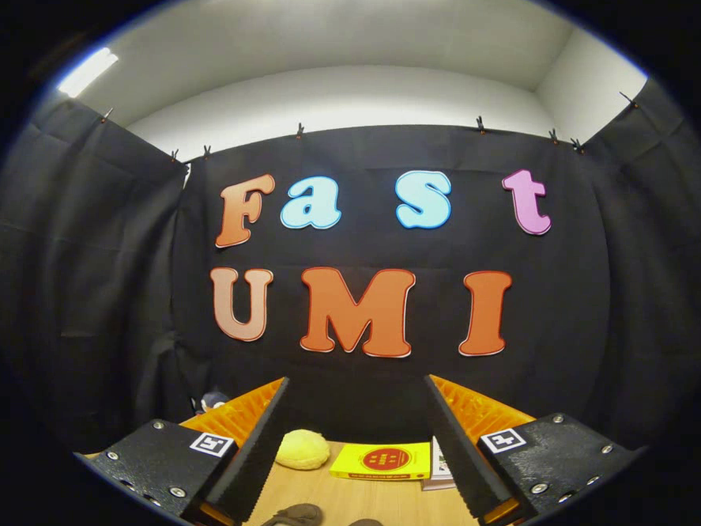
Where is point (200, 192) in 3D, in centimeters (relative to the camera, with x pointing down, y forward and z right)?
(-46.5, 125.0, -85.1)

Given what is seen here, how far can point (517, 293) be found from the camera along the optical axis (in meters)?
0.700

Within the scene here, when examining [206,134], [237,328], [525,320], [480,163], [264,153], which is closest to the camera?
[525,320]

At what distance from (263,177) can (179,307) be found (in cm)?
82.3

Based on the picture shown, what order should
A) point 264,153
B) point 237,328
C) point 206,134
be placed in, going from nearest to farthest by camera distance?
point 237,328
point 264,153
point 206,134

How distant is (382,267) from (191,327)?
933 mm

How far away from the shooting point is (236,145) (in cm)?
143.1

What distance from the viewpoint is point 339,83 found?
1.553 m

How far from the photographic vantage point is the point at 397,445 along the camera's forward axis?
579mm

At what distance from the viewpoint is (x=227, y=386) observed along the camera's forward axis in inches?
36.91

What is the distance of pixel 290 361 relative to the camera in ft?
2.806

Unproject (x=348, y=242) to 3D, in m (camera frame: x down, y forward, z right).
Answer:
(-0.082, 0.896, -0.008)

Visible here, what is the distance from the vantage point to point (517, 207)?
758 mm

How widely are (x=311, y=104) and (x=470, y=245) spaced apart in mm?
1572

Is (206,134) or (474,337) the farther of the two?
(206,134)

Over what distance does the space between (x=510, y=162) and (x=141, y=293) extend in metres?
1.741

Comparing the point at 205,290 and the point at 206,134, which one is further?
the point at 206,134

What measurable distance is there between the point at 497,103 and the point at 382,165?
1245 millimetres

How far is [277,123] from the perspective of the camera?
4.793 ft

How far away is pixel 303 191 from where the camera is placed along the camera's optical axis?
3.353 ft

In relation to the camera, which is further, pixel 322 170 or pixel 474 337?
pixel 322 170

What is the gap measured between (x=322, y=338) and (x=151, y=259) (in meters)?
0.992

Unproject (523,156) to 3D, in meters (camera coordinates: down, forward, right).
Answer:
(-0.517, 0.810, 0.704)
